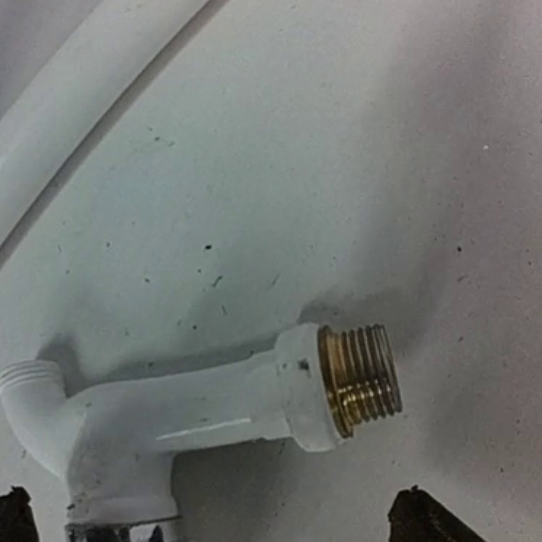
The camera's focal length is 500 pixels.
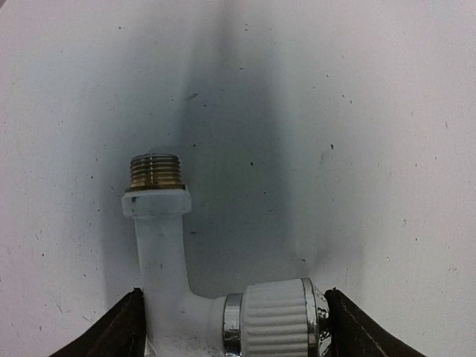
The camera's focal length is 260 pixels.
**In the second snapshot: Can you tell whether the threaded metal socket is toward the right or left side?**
left

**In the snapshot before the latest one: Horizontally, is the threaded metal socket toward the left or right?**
right

